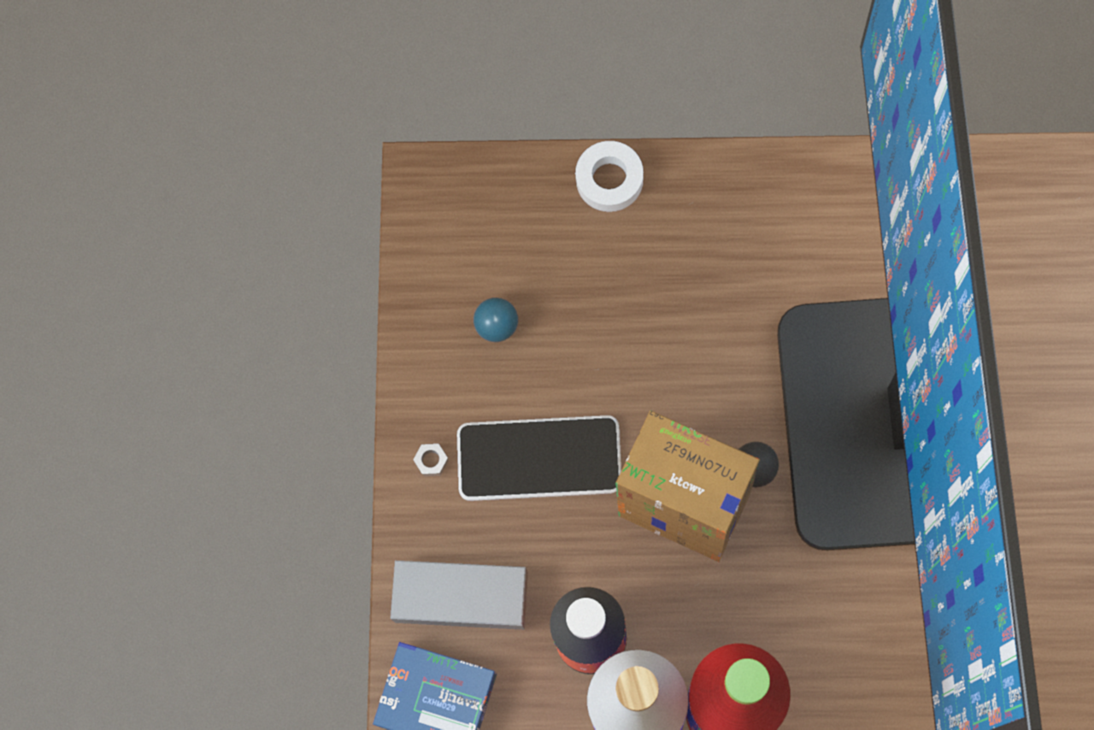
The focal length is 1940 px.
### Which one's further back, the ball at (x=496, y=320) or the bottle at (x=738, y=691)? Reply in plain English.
Looks like the ball.

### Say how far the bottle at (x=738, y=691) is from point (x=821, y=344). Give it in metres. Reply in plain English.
Around 0.45 meters, point to point.

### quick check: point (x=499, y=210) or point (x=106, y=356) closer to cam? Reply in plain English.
Pretty sure it's point (x=499, y=210).

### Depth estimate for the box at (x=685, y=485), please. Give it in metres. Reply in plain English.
Close to 1.53 meters.

